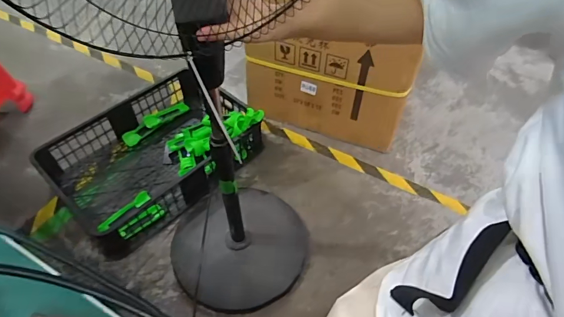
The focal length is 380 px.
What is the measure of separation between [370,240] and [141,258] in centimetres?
63.8

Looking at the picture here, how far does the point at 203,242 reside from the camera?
39.78 inches

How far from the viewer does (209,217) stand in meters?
1.078

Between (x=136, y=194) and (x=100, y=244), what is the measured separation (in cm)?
18.9

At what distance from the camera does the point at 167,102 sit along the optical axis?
1.343 meters

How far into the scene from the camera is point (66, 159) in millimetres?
1191

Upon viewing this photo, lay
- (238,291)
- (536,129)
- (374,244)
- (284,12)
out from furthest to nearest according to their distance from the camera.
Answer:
(374,244)
(238,291)
(284,12)
(536,129)

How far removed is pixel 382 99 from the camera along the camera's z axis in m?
1.119

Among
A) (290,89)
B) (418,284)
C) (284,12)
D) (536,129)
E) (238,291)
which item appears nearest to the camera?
(536,129)

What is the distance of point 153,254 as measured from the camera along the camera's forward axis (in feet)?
3.392

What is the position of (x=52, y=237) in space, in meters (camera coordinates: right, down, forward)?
(-0.638, 0.220, 1.060)

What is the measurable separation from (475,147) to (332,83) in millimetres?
555

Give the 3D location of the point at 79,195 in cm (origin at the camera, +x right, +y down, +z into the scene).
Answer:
(-61.3, 11.1, 115.5)

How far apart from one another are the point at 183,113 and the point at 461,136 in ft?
3.234

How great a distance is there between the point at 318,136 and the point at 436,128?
42.5 centimetres

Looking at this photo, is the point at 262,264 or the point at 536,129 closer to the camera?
the point at 536,129

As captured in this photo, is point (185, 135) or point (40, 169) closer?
point (40, 169)

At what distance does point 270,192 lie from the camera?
1164 millimetres

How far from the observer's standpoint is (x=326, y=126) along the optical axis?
1.292m

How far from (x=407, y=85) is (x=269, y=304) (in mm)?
699

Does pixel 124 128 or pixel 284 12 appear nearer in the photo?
pixel 284 12

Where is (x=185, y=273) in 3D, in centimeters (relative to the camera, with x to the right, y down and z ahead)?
(-24.4, 29.0, 96.6)

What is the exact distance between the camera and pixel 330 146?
4.265 ft
